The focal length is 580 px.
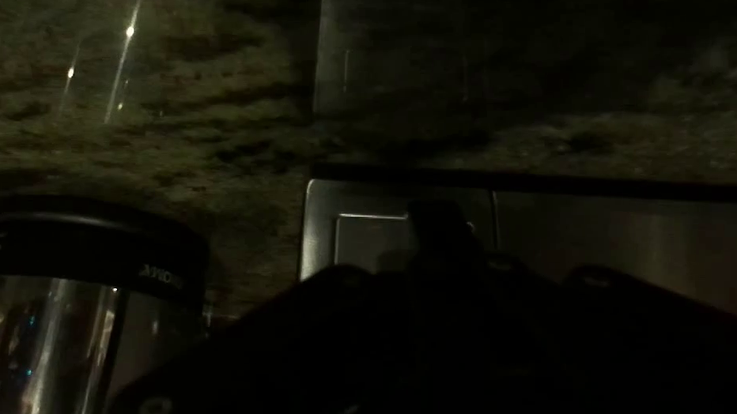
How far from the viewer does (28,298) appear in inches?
12.75

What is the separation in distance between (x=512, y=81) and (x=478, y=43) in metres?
0.028

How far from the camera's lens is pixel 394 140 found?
0.887ft

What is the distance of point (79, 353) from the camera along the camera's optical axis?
33.1cm

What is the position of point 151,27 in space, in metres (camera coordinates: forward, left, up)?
(0.200, 0.078, 0.064)

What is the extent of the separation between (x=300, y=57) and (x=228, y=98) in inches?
1.73

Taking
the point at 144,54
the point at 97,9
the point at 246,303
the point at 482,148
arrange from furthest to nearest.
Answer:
1. the point at 246,303
2. the point at 482,148
3. the point at 144,54
4. the point at 97,9

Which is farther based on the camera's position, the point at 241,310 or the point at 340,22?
the point at 241,310

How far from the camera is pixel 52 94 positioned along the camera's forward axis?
0.786 feet

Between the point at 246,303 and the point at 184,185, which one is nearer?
the point at 184,185

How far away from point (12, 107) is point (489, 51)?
208mm

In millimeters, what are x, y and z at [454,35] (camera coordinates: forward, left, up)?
(203, -30, 60)

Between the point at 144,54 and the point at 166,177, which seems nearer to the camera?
the point at 144,54

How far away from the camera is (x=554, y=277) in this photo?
274mm

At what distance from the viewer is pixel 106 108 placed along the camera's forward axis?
25.0cm

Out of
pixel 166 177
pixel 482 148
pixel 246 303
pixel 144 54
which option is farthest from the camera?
pixel 246 303

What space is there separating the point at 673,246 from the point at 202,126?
22.7 cm

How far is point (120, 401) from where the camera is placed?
0.287 feet

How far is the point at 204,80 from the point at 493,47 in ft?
0.370

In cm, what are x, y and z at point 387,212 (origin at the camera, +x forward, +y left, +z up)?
(27.3, -0.8, -0.3)

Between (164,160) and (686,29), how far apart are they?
234 mm

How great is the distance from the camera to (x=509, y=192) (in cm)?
28.2

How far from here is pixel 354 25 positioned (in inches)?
7.82
